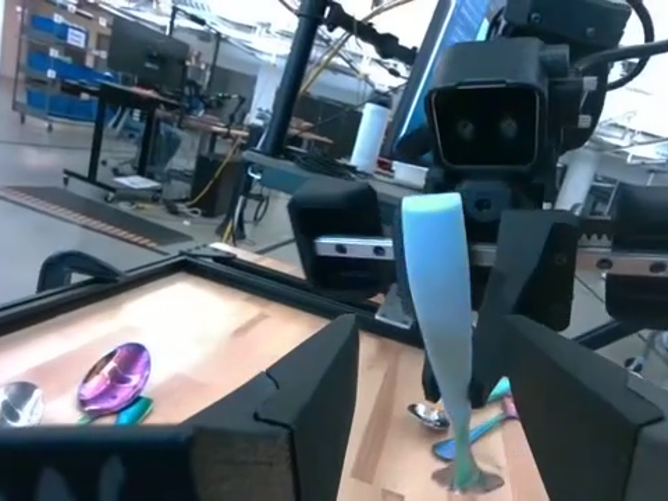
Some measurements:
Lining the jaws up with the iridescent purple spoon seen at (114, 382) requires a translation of twenty-two centimetres to the left and fifteen centimetres down.
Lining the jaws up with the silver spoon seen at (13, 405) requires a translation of twenty-six centimetres to the left and thirteen centimetres down.
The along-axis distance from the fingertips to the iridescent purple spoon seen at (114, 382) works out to nineteen centimetres.
